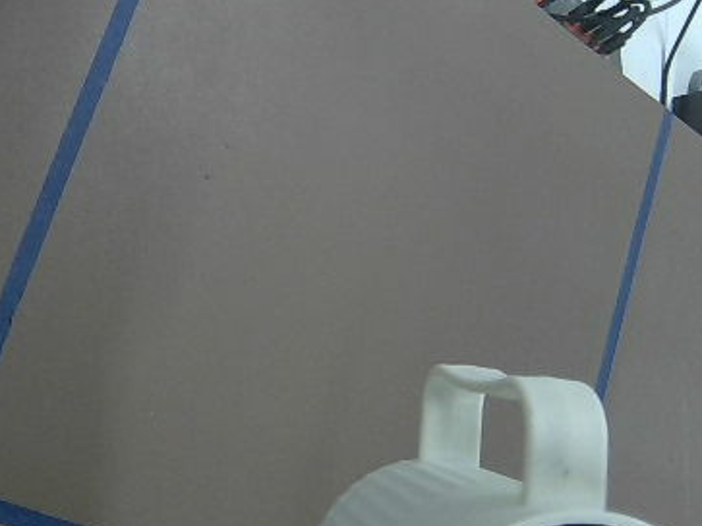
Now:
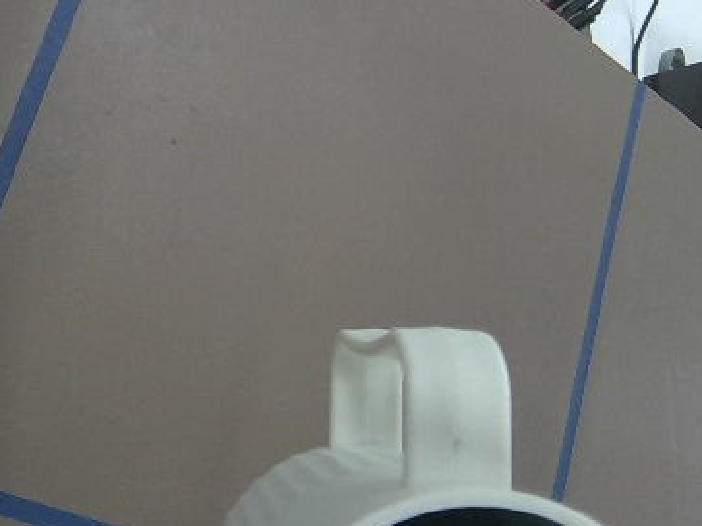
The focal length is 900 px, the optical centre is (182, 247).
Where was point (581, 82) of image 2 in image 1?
[608, 112]
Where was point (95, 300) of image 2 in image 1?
[130, 331]
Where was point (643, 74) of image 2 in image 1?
[671, 97]
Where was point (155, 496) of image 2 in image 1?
[183, 517]
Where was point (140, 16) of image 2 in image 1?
[178, 56]
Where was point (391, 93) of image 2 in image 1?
[420, 127]
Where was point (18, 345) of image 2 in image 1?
[56, 374]
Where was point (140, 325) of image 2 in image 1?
[172, 355]
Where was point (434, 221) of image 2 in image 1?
[458, 251]
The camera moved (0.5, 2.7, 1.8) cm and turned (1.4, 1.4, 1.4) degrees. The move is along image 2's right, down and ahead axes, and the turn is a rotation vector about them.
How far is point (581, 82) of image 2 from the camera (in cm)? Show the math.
Same point in image 1: (608, 112)
Lens distortion: small
Corrected for the turn = (608, 112) rotated by (-1.4, -1.4, -1.4) degrees = (577, 126)
Shift in y = 126 − 82 = 44 px
Pixels from centre = 126 − 247 = -121 px
Depth = (focal length × move down − pixels from centre × move ahead) / shift = (900 × 2.7 − (-121) × 1.8) / 44 = (2430 − (-217.8)) / 44 = 2647.8 / 44 = 60.2 cm
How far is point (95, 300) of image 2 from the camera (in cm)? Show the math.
Same point in image 1: (130, 331)
Lens distortion: small
Corrected for the turn = (130, 331) rotated by (-1.4, -1.4, -1.4) degrees = (110, 355)
Shift in y = 355 − 300 = 55 px
Pixels from centre = 355 − 247 = 108 px
Depth = (focal length × move down − pixels from centre × move ahead) / shift = (900 × 2.7 − 108 × 1.8) / 55 = (2430 − 194.4) / 55 = 2235.6 / 55 = 40.6 cm
